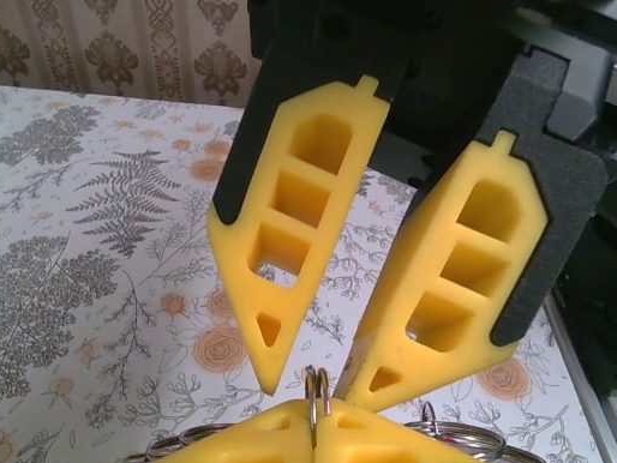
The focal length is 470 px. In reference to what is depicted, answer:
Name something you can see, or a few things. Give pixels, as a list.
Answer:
- keyring (312, 386)

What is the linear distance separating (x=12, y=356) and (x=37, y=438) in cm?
6.7

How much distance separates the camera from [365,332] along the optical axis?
0.106 meters

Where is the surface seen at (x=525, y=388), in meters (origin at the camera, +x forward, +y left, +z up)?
(0.327, -0.154, -0.111)

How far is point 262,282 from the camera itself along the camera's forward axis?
0.093m

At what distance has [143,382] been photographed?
30.7cm

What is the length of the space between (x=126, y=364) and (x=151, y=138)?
11.34 inches

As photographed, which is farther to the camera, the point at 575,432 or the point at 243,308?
the point at 575,432

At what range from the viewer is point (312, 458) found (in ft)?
0.217

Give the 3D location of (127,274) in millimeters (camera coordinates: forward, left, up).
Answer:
(374, 146, -34)

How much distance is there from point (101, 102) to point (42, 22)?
131mm

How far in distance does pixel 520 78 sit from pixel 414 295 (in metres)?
0.046

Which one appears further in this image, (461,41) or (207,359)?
(207,359)

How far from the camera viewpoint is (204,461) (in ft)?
0.218

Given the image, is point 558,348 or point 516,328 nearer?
point 516,328

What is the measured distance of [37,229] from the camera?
40.2cm

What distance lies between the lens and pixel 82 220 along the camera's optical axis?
41.6 cm

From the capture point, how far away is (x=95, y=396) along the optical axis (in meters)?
0.296
